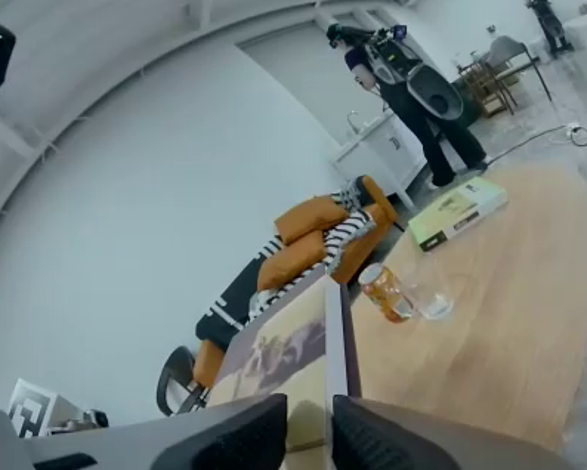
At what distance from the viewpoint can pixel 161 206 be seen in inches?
70.19

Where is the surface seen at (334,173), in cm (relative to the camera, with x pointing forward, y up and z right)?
(234.2, 64.9, 42.2)

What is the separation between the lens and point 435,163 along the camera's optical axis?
182.1cm

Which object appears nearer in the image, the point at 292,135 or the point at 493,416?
the point at 493,416

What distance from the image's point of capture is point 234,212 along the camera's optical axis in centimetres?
195.7

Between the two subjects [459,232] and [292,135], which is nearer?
[459,232]

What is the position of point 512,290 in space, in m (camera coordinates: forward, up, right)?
(0.251, -0.068, 0.342)

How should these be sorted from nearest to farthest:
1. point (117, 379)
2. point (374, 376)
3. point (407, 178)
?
point (374, 376) → point (117, 379) → point (407, 178)

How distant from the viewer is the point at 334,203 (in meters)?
1.850

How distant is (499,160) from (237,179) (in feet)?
7.298

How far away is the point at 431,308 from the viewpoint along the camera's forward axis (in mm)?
353

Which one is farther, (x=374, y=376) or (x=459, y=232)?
(x=459, y=232)

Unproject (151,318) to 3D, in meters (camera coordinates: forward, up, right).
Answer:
(1.586, -0.626, -1.175)

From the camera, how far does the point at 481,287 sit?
0.306 meters

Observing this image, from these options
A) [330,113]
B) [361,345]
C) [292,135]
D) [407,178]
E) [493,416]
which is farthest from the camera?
[330,113]

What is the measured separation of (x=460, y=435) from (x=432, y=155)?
2261mm

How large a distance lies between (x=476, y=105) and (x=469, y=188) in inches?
125.86

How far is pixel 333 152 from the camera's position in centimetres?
238.7

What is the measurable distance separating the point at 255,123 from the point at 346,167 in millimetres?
993

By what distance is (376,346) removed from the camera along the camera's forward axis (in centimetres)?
40.1

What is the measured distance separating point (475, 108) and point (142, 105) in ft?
12.734

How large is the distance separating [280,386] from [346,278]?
4.431 feet

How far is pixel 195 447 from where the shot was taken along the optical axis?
0.049m
